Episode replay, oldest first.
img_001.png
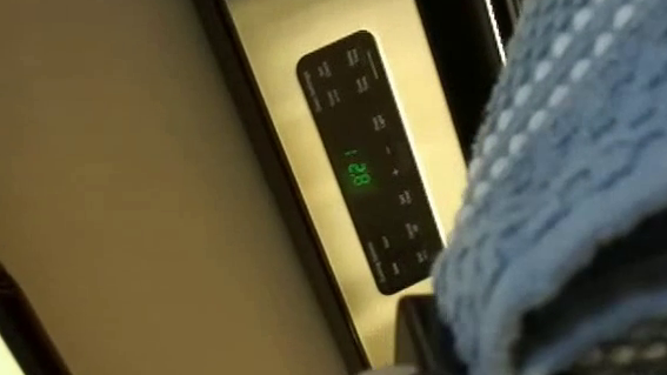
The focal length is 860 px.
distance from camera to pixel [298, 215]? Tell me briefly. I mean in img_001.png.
79.7 cm or so.

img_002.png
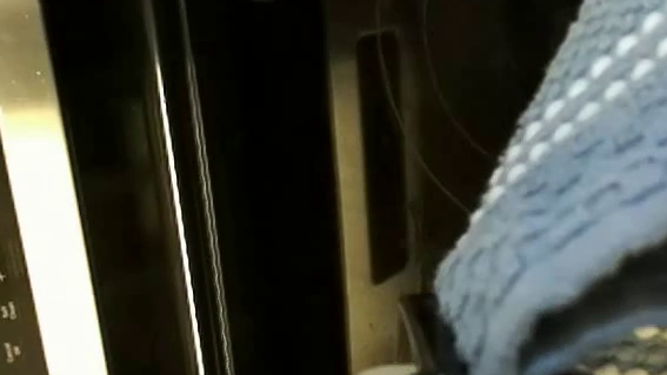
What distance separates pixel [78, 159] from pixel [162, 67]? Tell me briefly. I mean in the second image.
Roughly 11.7 cm.

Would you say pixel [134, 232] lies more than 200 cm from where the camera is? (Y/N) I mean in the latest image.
N.

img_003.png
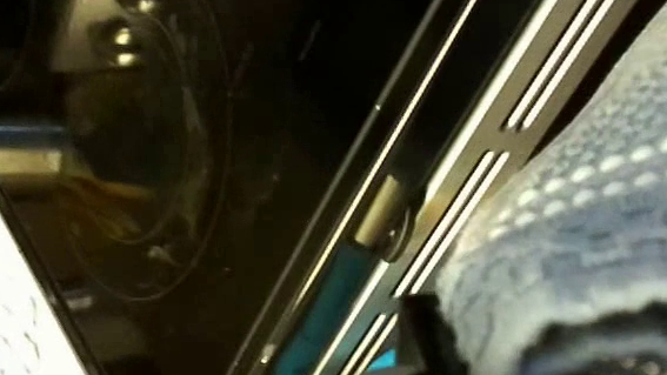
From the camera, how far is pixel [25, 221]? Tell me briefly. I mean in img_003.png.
Its depth is about 68.6 cm.

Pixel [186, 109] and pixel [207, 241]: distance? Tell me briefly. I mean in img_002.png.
Looks like 11.7 cm.

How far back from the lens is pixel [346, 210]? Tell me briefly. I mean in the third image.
42.9 cm from the camera.

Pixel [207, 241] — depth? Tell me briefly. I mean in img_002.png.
About 76.0 cm.

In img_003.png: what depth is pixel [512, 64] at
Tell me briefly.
Depth: 41.5 cm.

